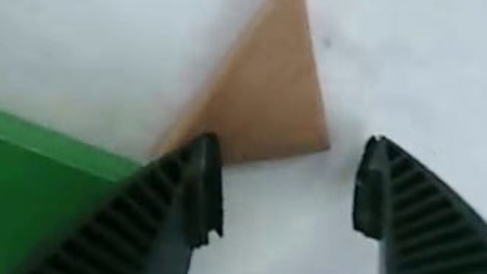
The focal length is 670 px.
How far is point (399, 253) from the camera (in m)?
0.094
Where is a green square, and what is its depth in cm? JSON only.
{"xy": [9, 179], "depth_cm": 13.2}
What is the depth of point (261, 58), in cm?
13.4
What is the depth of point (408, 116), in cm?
13.9
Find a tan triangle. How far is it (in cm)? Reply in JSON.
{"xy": [261, 100], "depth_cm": 13.7}
